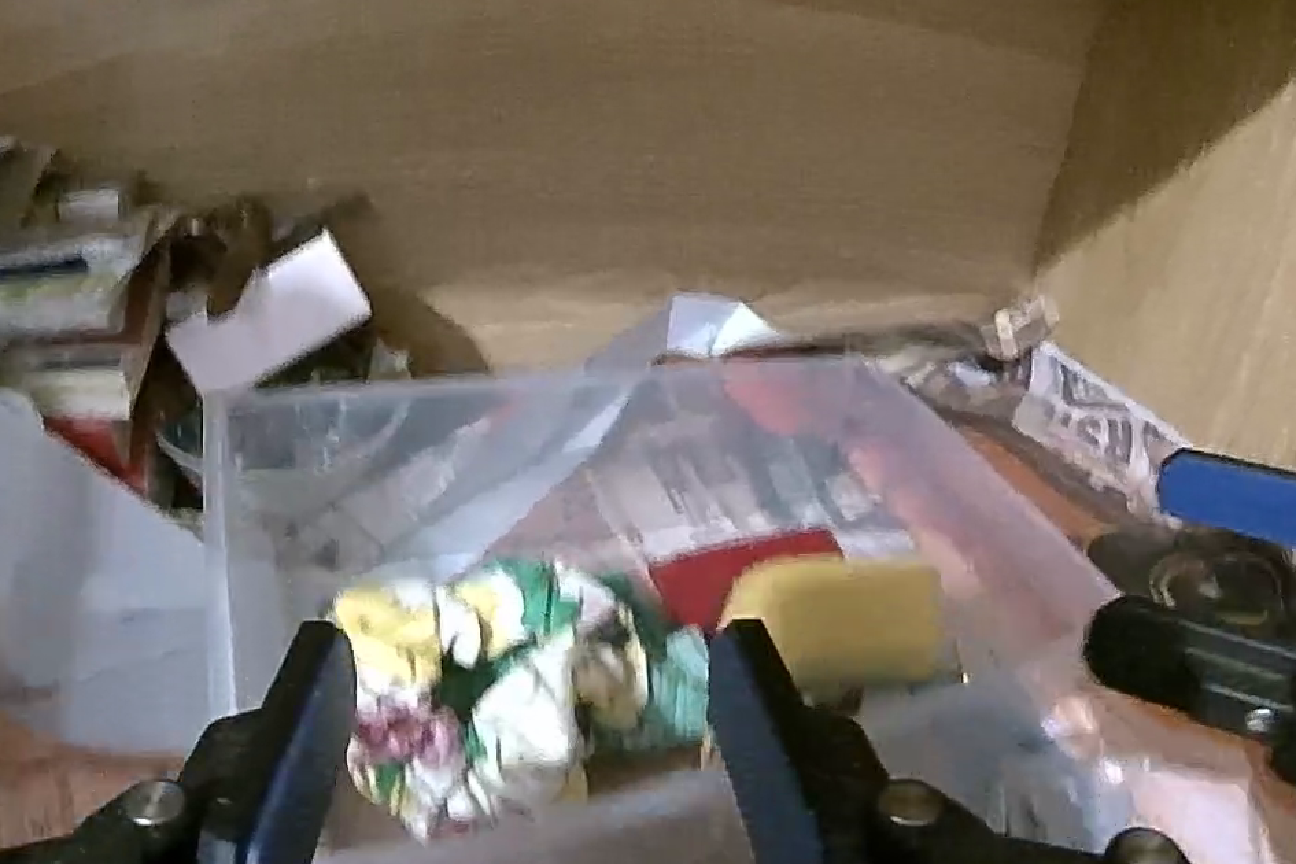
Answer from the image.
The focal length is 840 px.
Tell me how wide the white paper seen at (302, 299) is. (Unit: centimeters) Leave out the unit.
3.2

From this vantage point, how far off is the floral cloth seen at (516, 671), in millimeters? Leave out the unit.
211

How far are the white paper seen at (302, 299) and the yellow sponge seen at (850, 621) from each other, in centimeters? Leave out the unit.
21.4

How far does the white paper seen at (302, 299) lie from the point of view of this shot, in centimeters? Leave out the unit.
29.5

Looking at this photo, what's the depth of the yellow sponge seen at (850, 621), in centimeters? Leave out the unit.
22.1

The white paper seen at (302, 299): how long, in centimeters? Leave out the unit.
7.1

